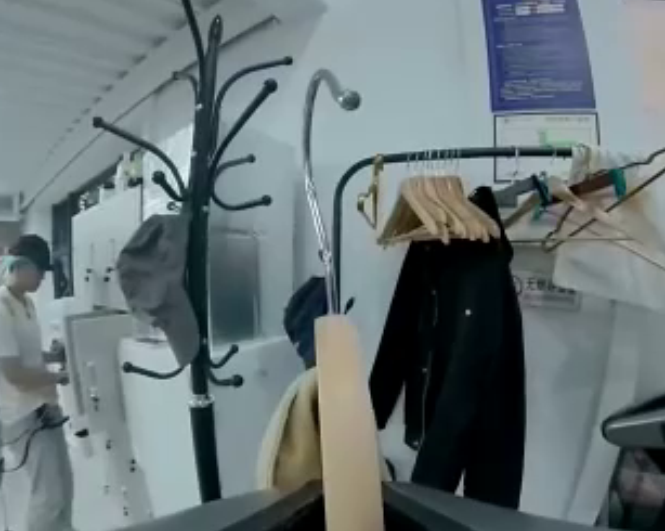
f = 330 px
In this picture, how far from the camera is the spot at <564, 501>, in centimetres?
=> 73.0 cm from the camera.
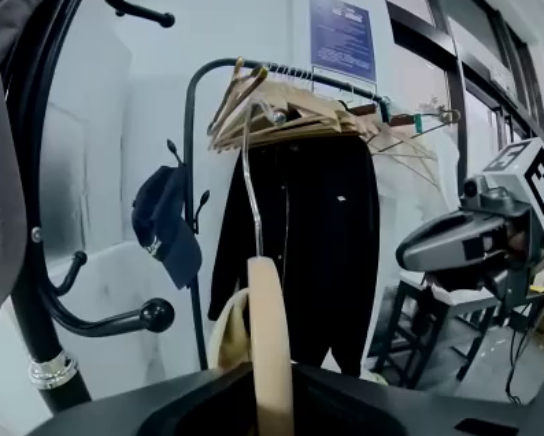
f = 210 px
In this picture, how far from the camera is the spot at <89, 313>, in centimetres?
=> 33.2 cm from the camera.
